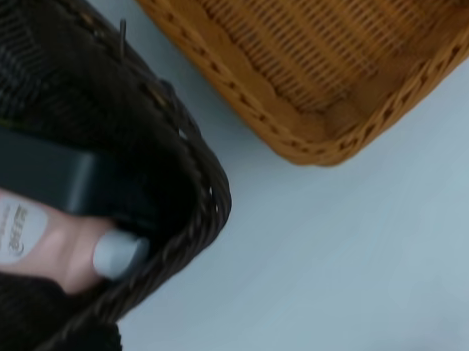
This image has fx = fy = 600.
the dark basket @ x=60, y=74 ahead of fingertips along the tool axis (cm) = 28
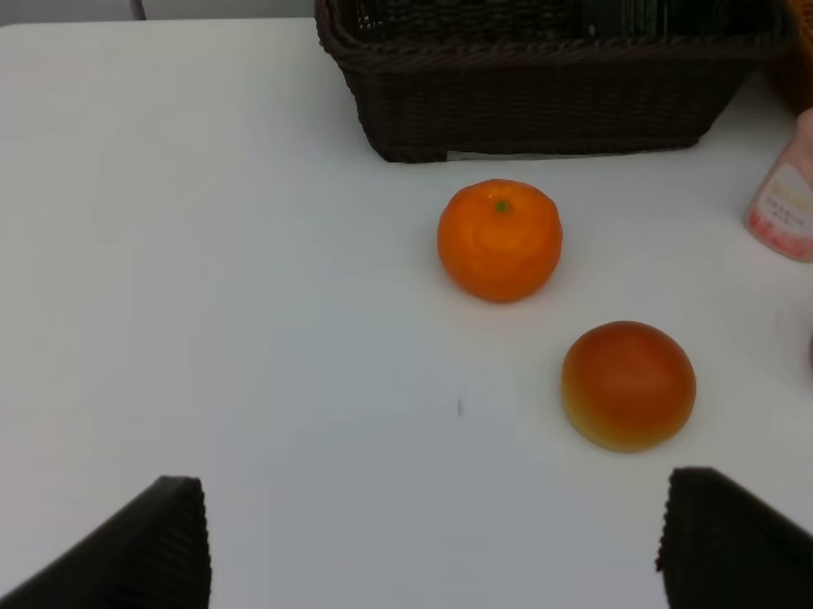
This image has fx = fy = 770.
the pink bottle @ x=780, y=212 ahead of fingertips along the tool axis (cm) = 32
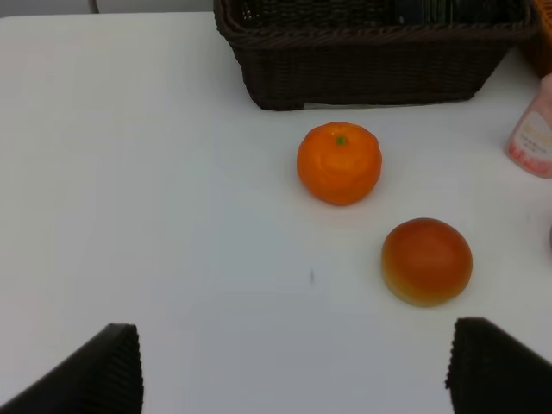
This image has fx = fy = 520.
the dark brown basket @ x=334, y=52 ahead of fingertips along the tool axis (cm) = 36
